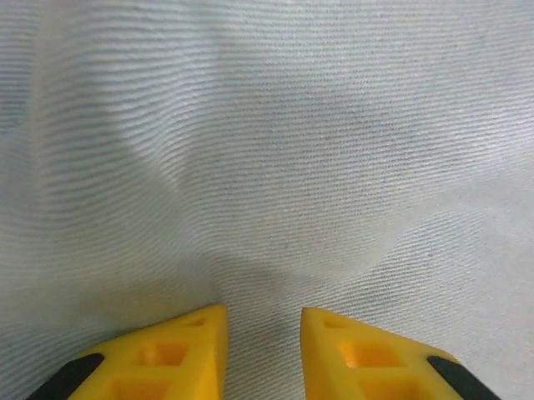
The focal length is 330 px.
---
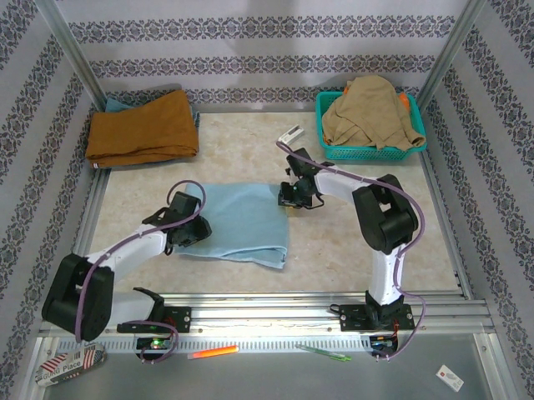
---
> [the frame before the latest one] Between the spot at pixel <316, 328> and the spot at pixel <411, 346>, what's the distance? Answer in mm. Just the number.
20
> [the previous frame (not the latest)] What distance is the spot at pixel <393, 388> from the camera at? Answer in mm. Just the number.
58
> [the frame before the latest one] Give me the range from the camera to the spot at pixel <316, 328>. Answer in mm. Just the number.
76
